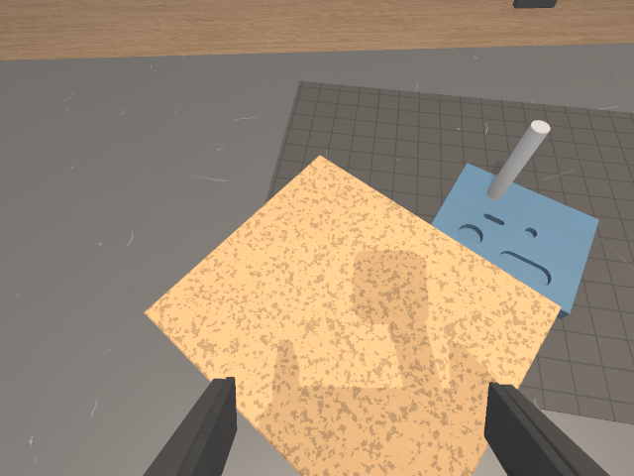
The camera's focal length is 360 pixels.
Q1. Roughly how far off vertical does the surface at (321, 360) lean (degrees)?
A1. 90

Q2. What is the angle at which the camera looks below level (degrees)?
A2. 60

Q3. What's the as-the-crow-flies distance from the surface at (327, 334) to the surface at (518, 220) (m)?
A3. 0.194

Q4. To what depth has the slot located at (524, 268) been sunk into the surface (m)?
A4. 0.004

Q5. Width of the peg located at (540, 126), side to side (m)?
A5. 0.012

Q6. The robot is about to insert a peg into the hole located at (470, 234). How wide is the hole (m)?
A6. 0.018

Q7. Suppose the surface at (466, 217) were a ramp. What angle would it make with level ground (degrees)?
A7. 0

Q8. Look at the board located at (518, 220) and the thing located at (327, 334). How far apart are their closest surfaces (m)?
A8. 0.035

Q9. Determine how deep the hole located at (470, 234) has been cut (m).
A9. 0.005

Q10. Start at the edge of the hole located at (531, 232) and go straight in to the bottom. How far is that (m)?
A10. 0.005

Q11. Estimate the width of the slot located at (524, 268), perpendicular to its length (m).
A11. 0.017

